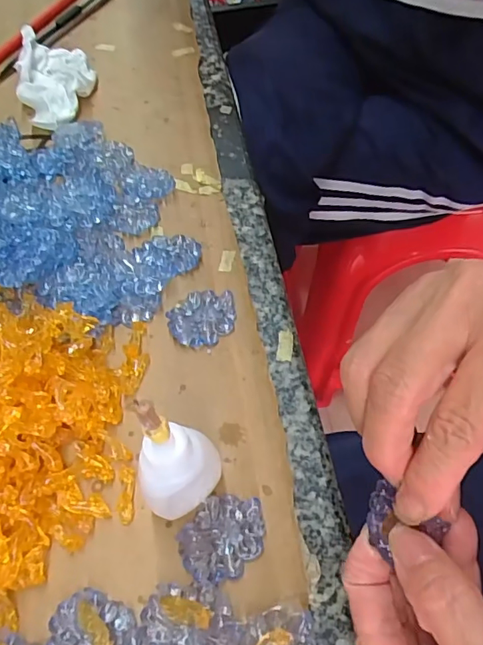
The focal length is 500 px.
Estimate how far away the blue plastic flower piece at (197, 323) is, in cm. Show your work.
Endpoints: (166, 316), (236, 316)
Actual size ≈ 3.8 cm
Apparent size = 236 − 166 = 70 px
Distance from the camera = focal length × actual size / apparent size = 500 × 3.8 / 70 = 27.1 cm
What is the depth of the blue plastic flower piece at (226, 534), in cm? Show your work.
Endpoints: (216, 494), (216, 585)
Actual size ≈ 3.9 cm
Apparent size = 585 − 494 = 91 px
Distance from the camera = focal length × actual size / apparent size = 500 × 3.9 / 91 = 21.4 cm
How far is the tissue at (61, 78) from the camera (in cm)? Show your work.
Endpoints: (33, 30), (33, 126)
Actual size ≈ 7.1 cm
Apparent size = 126 − 30 = 96 px
Distance from the camera = focal length × actual size / apparent size = 500 × 7.1 / 96 = 37.0 cm
